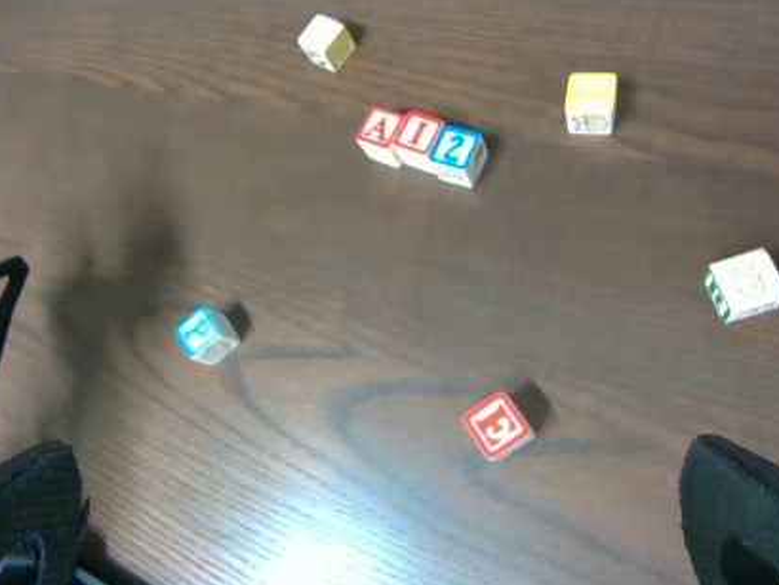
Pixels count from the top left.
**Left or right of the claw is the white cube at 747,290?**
right

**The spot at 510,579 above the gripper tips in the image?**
no

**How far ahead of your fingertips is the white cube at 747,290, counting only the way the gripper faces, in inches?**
9.1

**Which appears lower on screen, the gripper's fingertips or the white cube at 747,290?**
the gripper's fingertips

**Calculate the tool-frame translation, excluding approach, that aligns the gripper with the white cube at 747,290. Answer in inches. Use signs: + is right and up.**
[8.1, -3.3]

